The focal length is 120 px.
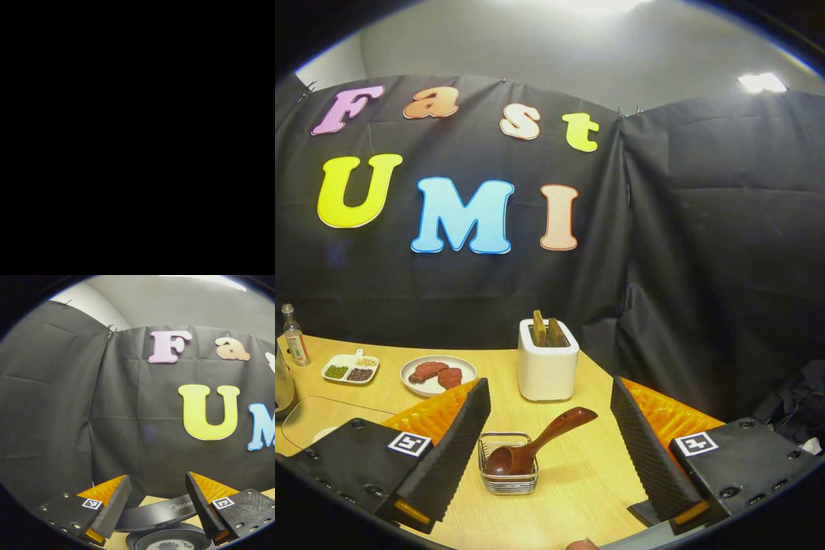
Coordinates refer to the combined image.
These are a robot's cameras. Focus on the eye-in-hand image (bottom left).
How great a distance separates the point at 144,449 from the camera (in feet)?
2.049

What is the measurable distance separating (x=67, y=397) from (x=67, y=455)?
36.6 centimetres

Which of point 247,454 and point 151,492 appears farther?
point 151,492

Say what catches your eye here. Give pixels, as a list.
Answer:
- open rice cooker (169, 542)

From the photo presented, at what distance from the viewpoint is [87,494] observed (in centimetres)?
9.3

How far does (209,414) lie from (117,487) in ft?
1.909

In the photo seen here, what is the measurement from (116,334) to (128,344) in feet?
0.877

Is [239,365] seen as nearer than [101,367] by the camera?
Yes

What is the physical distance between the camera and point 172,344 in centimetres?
69.1

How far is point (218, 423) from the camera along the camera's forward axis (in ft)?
1.685

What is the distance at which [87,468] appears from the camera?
2.159 ft

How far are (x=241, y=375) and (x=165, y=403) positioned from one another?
52.8 centimetres

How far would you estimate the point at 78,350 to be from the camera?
653mm

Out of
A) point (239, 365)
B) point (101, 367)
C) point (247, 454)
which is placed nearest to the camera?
point (247, 454)

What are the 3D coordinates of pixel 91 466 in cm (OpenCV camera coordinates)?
(-31.5, 39.4, 68.6)

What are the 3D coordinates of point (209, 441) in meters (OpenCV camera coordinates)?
(0.356, 0.168, 0.522)

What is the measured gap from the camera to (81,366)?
0.694 m

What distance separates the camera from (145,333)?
79.5 centimetres
